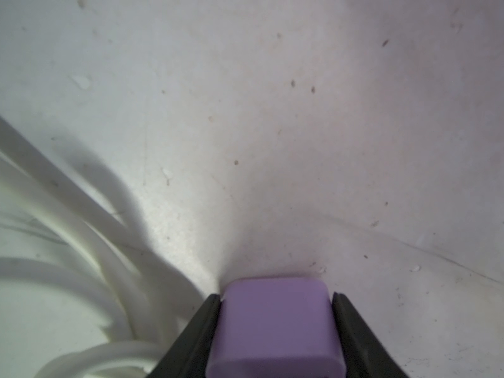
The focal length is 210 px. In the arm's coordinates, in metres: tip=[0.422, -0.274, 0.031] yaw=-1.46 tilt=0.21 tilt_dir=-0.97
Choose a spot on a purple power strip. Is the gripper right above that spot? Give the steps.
Purple power strip: pixel (275, 336)
Where the gripper would land: (279, 306)
Offset right in the image: about -0.005 m
Offset up in the image: about 0.008 m (as if seen from straight overhead; perspective puts the point's pixel below the landing spot)
Image right, in the arm's axes = (cos(yaw), sin(yaw)) = (cos(-1.46), sin(-1.46)) = (0.111, -0.994)
Image up, in the arm's axes = (-sin(yaw), cos(yaw)) = (0.994, 0.111)
Move = offset right * image right + offset up * image up = -0.005 * (0.111, -0.994) + 0.008 * (0.994, 0.111) = (0.007, 0.006) m
Goal = tip + move = (0.422, -0.274) + (0.007, 0.006) = (0.429, -0.268) m
Distance to move = sqrt(0.007^2 + 0.006^2) = 0.009 m
Lined up (within 0.02 m)? 0.009 < 0.02, so yes
